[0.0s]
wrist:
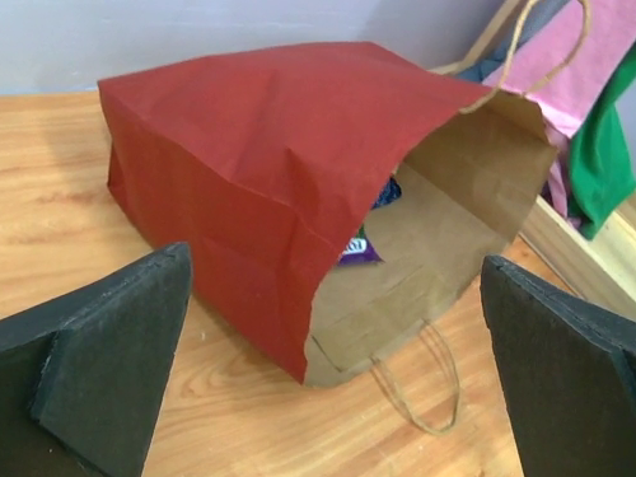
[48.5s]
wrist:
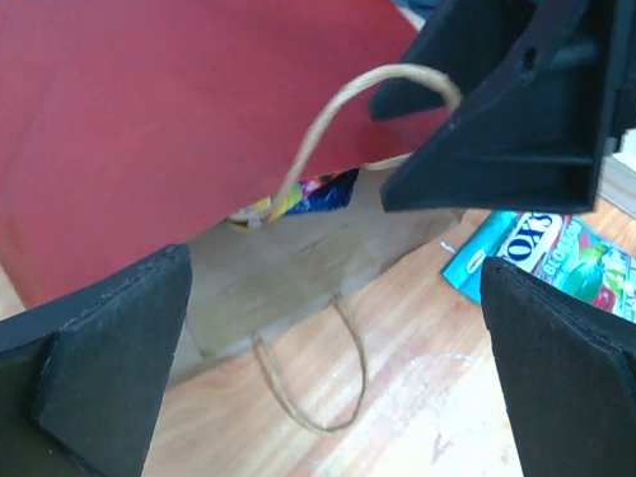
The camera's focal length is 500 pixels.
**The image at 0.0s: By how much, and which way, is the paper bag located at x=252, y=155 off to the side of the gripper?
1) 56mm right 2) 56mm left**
2) 56mm left

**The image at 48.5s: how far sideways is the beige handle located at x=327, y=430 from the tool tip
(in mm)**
6mm left

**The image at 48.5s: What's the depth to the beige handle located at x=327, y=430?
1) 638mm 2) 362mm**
2) 362mm

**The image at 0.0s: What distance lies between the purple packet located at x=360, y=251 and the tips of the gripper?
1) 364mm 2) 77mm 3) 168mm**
1) 364mm

